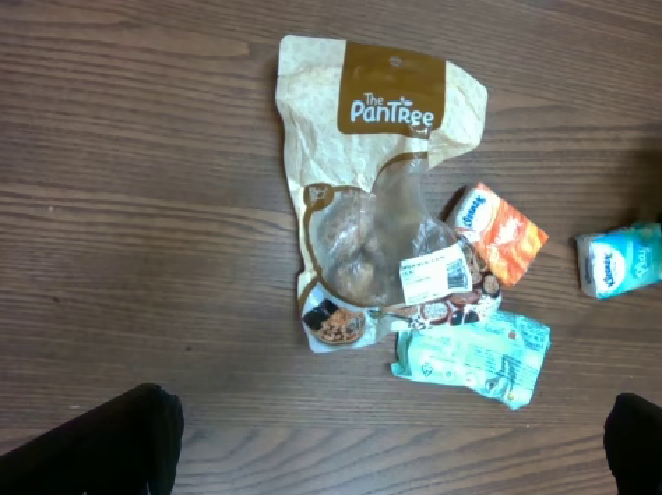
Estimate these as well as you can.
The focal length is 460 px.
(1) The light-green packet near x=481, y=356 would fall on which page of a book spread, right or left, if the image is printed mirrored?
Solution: Left.
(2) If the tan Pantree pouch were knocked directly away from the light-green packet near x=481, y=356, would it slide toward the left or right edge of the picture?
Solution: Left.
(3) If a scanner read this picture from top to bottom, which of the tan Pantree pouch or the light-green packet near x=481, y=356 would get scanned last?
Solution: The light-green packet.
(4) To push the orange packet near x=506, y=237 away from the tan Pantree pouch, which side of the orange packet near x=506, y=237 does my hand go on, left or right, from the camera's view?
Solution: Left.
